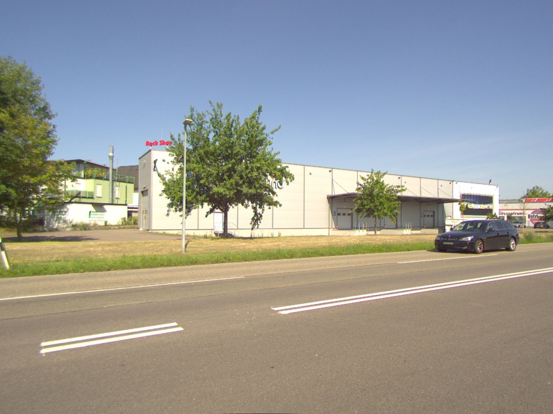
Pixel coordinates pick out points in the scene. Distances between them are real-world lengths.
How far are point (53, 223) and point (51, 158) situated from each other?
83.0ft

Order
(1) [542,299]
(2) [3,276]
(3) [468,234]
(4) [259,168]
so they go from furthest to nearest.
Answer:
(4) [259,168]
(3) [468,234]
(2) [3,276]
(1) [542,299]

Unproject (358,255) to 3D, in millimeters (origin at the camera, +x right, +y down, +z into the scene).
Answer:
(3091, 1762, 12944)

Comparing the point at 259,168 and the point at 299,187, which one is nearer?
the point at 259,168

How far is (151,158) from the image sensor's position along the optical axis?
3580 centimetres

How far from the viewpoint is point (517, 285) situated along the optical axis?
7.15 m

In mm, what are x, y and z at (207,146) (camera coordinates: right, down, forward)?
(-3947, -3339, 19352)

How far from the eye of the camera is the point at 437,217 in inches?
2483

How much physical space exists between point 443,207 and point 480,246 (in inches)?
2088

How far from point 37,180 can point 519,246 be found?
87.0 ft

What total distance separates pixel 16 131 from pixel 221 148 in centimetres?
1158

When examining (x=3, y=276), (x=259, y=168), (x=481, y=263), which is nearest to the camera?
(x=3, y=276)

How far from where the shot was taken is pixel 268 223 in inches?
1717

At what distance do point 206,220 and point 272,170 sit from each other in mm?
21450

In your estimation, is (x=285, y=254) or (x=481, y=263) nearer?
(x=481, y=263)

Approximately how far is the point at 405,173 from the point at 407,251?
4714cm

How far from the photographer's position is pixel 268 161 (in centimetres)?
2035

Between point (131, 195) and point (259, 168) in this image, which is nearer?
point (259, 168)

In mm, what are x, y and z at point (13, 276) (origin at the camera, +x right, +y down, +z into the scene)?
(-6564, 1656, 8212)

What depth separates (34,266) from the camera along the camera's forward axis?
8844 millimetres

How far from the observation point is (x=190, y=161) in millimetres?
18382

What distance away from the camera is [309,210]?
155ft

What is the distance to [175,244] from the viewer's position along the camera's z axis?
51.2 feet
